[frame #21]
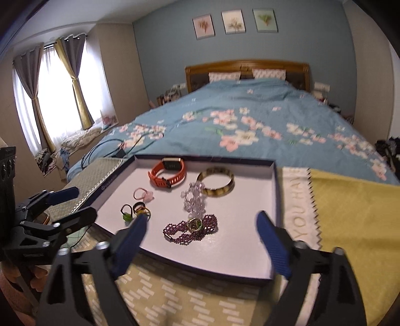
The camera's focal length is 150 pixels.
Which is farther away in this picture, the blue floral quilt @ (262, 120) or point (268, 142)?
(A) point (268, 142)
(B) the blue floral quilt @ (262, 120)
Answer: B
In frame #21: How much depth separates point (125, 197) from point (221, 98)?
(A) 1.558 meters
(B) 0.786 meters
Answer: B
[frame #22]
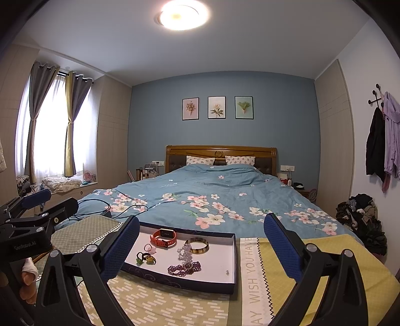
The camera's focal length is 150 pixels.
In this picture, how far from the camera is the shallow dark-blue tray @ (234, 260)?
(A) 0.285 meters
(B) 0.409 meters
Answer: A
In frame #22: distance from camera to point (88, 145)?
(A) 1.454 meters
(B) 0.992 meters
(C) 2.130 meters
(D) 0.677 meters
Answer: C
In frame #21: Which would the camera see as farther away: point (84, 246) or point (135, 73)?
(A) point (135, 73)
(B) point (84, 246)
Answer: A
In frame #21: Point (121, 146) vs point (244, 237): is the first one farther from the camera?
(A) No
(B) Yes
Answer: B
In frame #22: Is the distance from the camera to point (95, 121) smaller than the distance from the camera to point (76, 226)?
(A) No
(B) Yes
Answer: A
